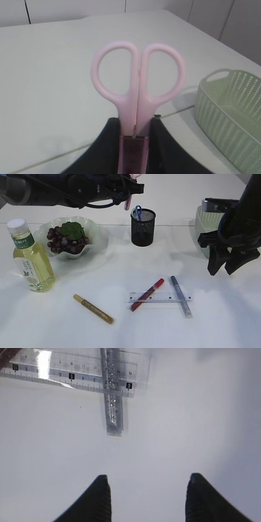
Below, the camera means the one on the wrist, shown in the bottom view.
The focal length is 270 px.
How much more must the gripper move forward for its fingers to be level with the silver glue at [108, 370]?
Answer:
Close to 12.7 cm.
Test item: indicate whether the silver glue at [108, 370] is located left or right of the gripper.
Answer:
Left, judging by the image.
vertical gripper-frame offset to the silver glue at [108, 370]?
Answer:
I'd say 2.2 cm up.
